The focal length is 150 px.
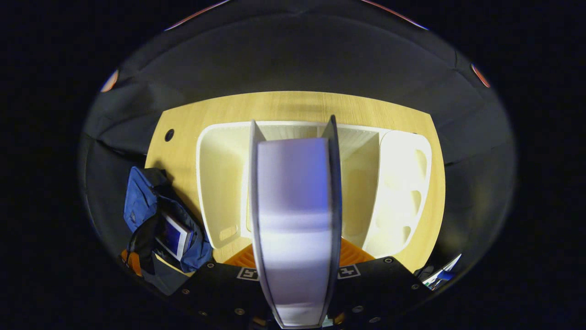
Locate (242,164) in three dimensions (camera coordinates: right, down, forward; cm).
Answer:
(-12.4, -1.1, 33.5)

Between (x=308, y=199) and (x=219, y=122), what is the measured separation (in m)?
0.43

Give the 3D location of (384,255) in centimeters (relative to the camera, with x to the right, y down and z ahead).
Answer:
(14.8, 16.3, 16.5)

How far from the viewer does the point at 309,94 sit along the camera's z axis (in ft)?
1.22

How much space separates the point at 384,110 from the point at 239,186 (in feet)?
1.56

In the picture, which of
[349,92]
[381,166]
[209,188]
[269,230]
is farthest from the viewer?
[349,92]

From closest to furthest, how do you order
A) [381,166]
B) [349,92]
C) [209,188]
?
[381,166]
[209,188]
[349,92]

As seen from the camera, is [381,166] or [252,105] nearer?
[381,166]

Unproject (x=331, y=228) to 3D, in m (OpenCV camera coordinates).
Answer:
(0.021, 0.039, 0.077)

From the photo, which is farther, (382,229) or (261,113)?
(261,113)

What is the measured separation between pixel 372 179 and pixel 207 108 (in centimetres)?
52.9

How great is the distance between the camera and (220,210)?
24.4 cm

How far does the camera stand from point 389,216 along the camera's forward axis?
173 millimetres

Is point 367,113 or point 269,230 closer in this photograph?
point 269,230

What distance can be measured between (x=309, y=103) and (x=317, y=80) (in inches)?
3.47

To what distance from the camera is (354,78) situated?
0.25 m

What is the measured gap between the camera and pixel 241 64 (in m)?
0.21

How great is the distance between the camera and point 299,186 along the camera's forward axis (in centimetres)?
8.2

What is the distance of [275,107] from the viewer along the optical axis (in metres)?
0.37

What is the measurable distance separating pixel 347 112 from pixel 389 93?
145mm

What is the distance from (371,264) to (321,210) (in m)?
0.06

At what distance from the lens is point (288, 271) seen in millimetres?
72

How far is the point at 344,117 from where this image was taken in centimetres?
35.5
